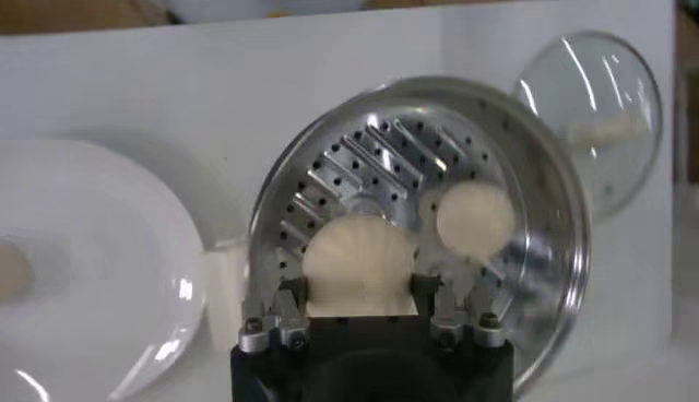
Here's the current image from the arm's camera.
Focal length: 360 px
Which is nearer in depth, point (599, 109) or point (422, 114)? Point (422, 114) is closer to the camera.
From the camera, how far is point (157, 265), in m? Its depth is about 0.441 m.
Is the distance from the camera to point (249, 31) greater than the distance to point (513, 71)? Write 1 for yes and 0 for no. 0
Quick one: depth of point (166, 26), in m? It's roughly 0.414 m from the lens.
How far back from the lens is point (350, 95), in m? The camera is 0.474 m from point (350, 95).
